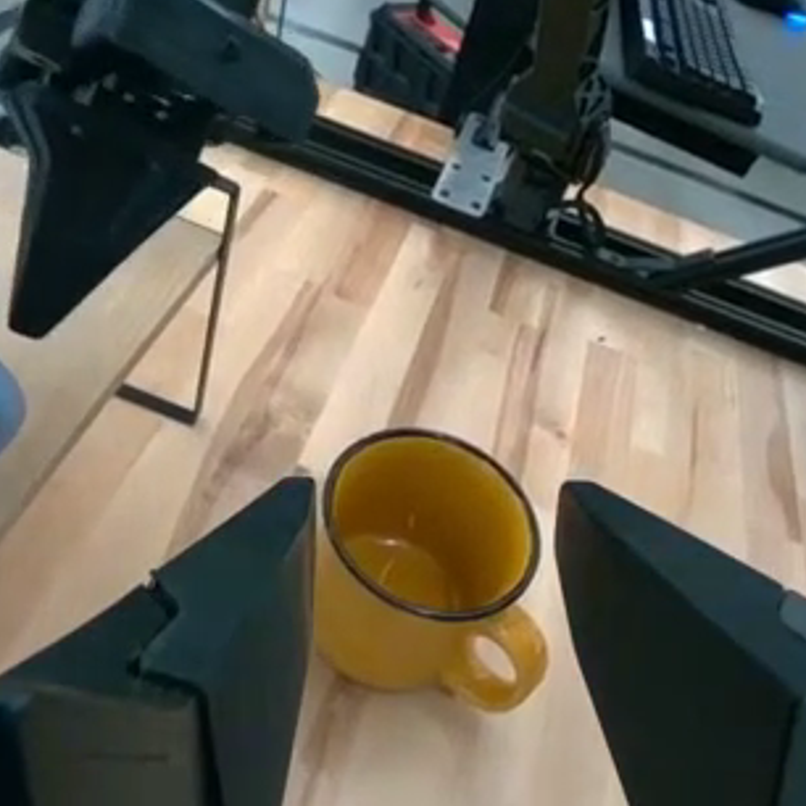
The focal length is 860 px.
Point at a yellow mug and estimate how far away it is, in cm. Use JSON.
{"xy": [428, 543], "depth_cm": 51.7}
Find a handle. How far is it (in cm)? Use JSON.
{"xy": [509, 630], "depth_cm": 42.8}
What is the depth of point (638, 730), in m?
0.082
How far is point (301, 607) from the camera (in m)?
0.090
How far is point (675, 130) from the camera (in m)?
1.176
